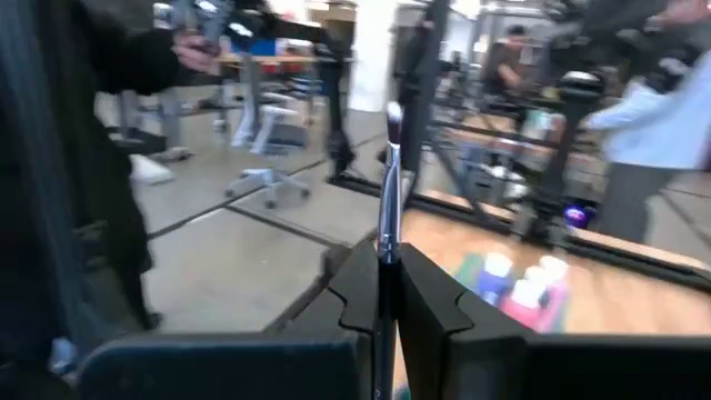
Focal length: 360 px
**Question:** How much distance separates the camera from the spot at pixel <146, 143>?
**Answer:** Roughly 330.4 cm from the viewpoint.

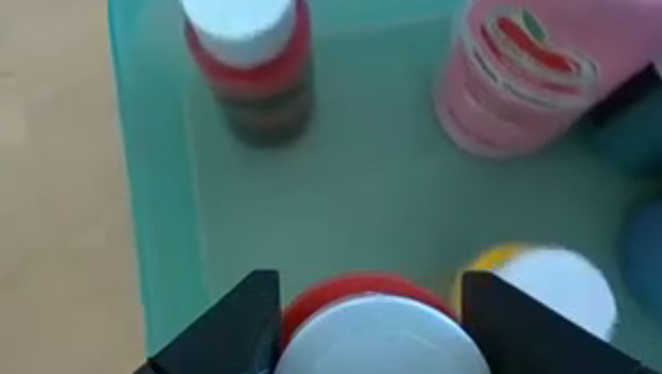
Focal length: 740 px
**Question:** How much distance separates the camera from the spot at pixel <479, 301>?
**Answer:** Roughly 9.5 cm from the viewpoint.

